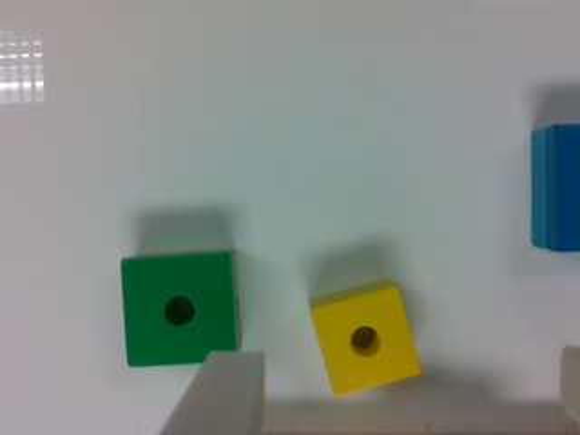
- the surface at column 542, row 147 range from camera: 31 centimeters
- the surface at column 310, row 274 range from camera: 33 centimeters
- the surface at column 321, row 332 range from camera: 31 centimeters
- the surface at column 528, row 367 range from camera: 34 centimeters
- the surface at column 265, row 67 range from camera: 33 centimeters
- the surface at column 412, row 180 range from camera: 33 centimeters
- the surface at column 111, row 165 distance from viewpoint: 33 centimeters
